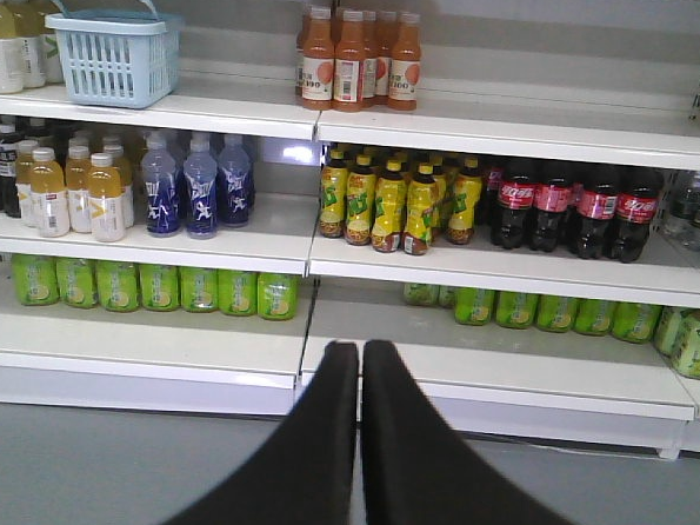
Q1. what depth is pixel <561, 466> at
A: 1.35 m
B: 2.82 m
A1. A: 1.35 m

Q2. what depth is pixel <544, 334> at
A: 5.87 m
B: 1.51 m
C: 0.77 m
D: 2.98 m
A2. B: 1.51 m

Q3. what depth is pixel <470, 252> at
A: 2.78 m
B: 1.34 m
C: 0.64 m
D: 0.31 m
A3. B: 1.34 m

Q4. what depth is pixel <639, 153> at
A: 1.11 m
B: 0.75 m
C: 1.64 m
A4. A: 1.11 m

